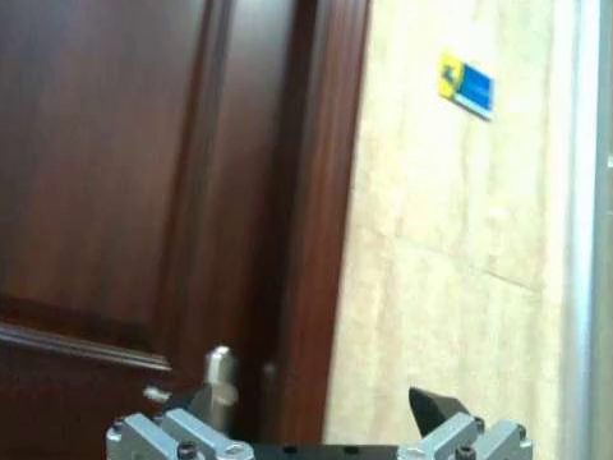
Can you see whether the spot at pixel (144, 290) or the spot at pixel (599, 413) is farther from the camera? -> The spot at pixel (599, 413)
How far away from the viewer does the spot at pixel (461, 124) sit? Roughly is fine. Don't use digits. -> Twenty-nine inches
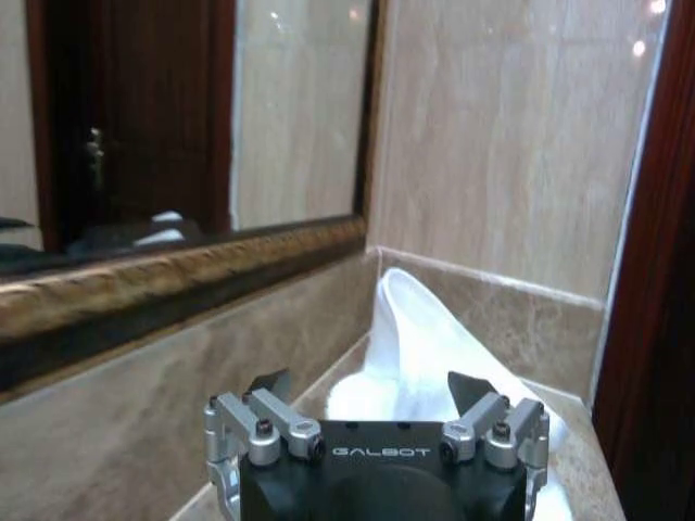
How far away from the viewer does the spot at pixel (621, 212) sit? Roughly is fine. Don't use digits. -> Twenty inches
